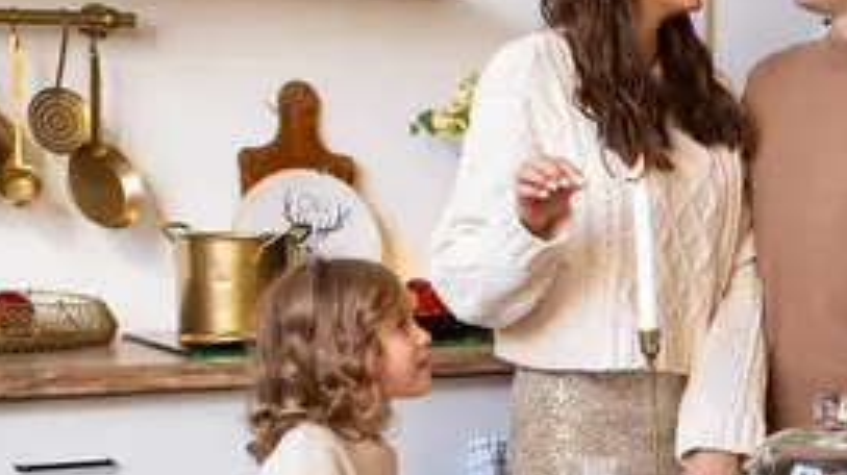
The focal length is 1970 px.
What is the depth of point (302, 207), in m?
3.396
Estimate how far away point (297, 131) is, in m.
3.381
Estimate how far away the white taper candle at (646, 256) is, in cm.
202.0
